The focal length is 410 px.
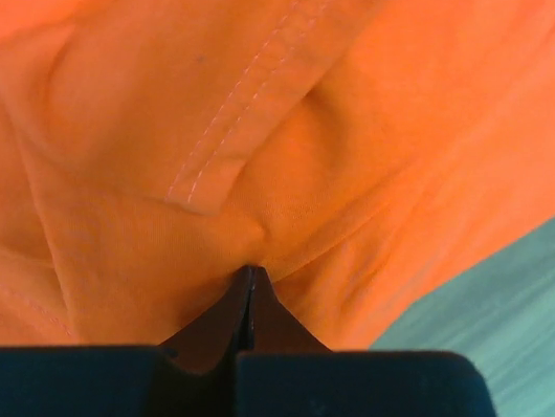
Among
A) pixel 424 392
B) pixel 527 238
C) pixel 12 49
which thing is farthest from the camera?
pixel 527 238

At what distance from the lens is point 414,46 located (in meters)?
0.13

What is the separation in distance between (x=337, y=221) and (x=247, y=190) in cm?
3.5

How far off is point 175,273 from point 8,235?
0.06m

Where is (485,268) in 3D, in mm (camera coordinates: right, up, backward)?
(90, -26, -177)

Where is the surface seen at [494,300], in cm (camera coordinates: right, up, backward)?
(9.9, -4.2, -18.5)

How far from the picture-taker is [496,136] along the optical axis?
0.504 ft

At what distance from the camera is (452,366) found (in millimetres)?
33

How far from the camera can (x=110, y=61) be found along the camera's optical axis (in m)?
0.12

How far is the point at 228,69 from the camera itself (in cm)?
13.0

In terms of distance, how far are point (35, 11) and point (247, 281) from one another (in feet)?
0.33

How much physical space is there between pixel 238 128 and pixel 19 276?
0.09m

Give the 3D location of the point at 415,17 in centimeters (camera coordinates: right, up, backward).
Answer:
(4.3, 5.9, -13.0)

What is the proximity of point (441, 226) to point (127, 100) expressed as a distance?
0.404 feet

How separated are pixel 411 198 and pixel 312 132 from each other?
46 millimetres

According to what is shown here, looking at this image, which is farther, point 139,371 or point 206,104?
point 206,104

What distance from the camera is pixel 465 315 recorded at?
0.18 meters

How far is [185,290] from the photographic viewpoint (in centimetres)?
15.2

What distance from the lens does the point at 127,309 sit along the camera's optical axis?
0.15 metres

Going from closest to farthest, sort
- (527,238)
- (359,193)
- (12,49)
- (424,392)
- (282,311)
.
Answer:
(424,392) → (282,311) → (12,49) → (359,193) → (527,238)

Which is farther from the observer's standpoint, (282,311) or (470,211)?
(470,211)

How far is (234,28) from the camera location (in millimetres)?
126

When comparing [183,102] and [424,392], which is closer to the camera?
[424,392]
